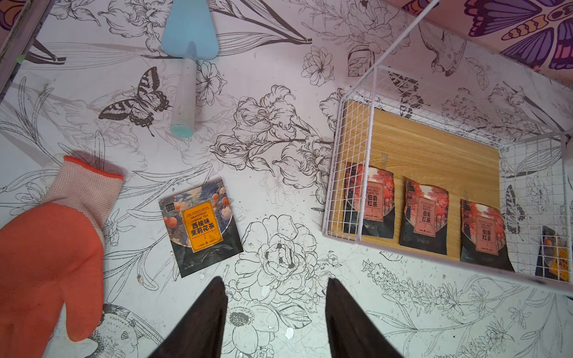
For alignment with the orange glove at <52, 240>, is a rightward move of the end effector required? No
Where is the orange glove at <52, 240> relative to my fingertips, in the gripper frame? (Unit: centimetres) 23.9 centimetres left, 6.6 centimetres down and 9.9 centimetres forward
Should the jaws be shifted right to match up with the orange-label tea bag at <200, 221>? No
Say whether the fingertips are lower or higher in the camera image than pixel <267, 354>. Higher
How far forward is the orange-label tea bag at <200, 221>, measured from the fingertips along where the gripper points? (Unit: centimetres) 13.4 centimetres
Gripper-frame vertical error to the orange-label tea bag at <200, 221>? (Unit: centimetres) 7.1 centimetres down
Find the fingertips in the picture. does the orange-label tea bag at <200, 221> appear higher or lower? Higher
